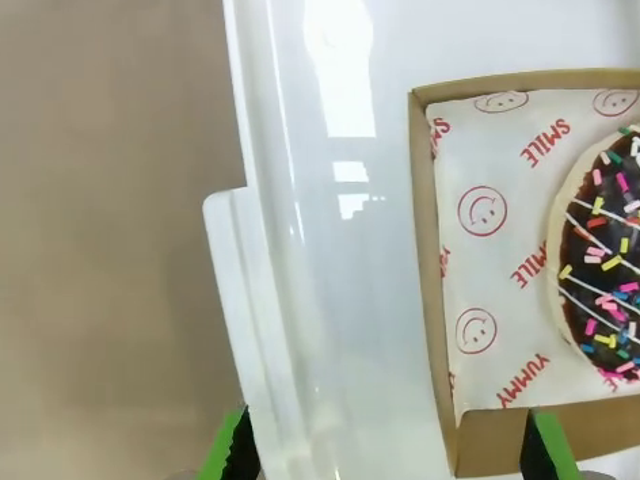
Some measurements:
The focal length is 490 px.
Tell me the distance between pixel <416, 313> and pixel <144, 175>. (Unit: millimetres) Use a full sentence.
A straight line from pixel <416, 313> to pixel <144, 175> would be 119 mm long.
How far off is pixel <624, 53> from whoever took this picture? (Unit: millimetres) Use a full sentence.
Along the camera's viewing axis, pixel <624, 53> is 152 mm out.
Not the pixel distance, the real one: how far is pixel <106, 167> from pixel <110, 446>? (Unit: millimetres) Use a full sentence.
The vector from pixel <106, 167> to pixel <110, 446> has a length of 133 mm.
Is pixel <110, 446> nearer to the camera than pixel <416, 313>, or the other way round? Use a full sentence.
Weighing pixel <416, 313> against pixel <110, 446> for camera distance, the nearer is pixel <416, 313>.
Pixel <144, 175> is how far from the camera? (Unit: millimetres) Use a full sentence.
Pixel <144, 175> is at a depth of 187 mm.
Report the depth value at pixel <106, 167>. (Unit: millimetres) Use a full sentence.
Along the camera's viewing axis, pixel <106, 167> is 188 mm out.
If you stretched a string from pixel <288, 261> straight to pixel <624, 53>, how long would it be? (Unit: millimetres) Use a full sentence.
The vector from pixel <288, 261> to pixel <624, 53> has a length of 149 mm.
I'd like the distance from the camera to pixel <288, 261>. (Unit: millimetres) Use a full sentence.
Looking through the camera, pixel <288, 261> is about 174 mm away.
